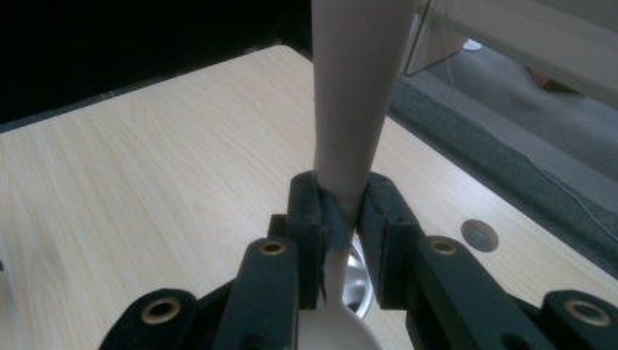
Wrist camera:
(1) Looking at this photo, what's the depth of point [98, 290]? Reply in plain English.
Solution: The camera is separated from point [98, 290] by 334 millimetres.
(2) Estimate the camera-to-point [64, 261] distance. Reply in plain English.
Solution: Point [64, 261] sits 350 millimetres from the camera.
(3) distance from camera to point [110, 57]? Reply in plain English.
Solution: The range from the camera to point [110, 57] is 631 millimetres.
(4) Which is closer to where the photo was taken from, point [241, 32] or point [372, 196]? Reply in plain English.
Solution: Looking at point [241, 32] and point [372, 196], what sits nearer the lens is point [372, 196].
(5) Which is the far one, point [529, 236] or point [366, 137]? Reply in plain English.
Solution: Between point [529, 236] and point [366, 137], the object deeper in the scene is point [529, 236].
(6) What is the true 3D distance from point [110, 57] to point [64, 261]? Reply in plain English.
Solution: Point [110, 57] and point [64, 261] are 453 millimetres apart.
